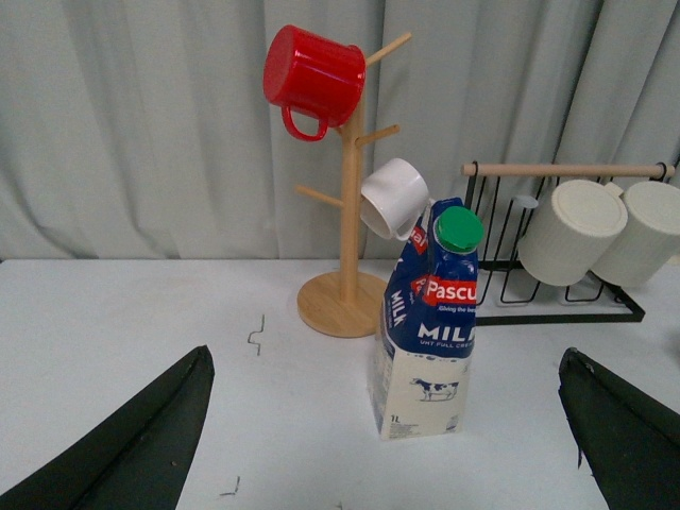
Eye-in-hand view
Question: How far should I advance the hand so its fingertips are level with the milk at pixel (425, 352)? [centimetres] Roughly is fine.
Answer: Around 16cm forward.

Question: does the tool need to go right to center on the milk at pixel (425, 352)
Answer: Yes

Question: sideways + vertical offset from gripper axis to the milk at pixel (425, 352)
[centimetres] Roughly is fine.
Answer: Go 5cm right and 14cm down.

